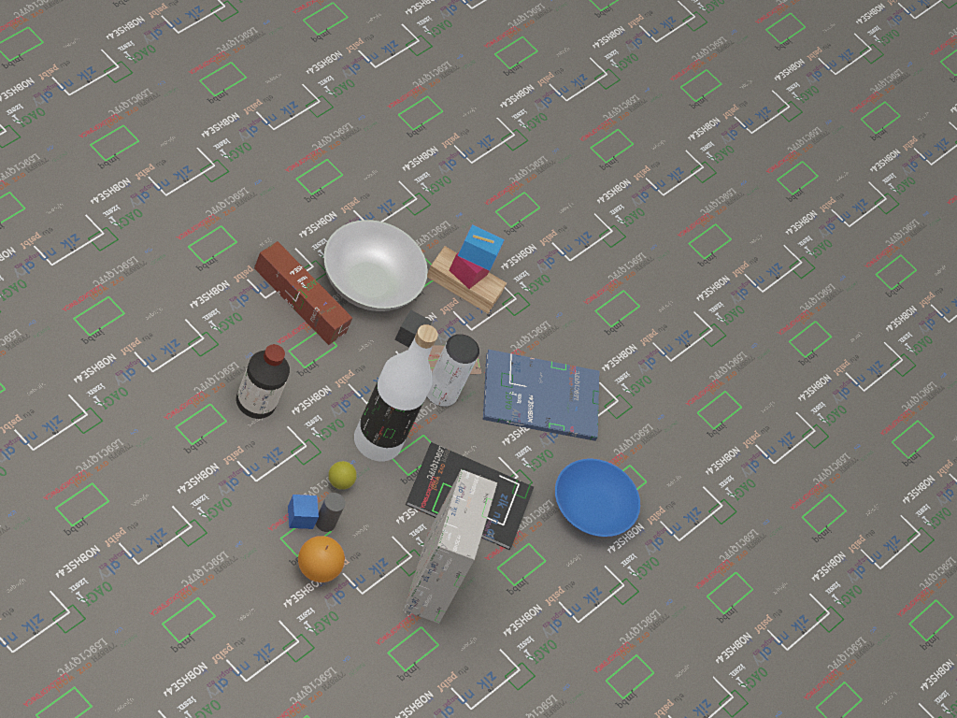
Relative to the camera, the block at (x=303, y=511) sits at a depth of 4.18 metres.
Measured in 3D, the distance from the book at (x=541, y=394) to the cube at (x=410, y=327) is 0.23 metres.
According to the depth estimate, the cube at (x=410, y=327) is 4.41 metres from the camera.
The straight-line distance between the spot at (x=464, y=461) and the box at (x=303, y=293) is 0.36 metres.
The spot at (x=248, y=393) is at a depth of 4.25 metres.
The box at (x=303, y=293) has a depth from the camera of 4.39 metres.
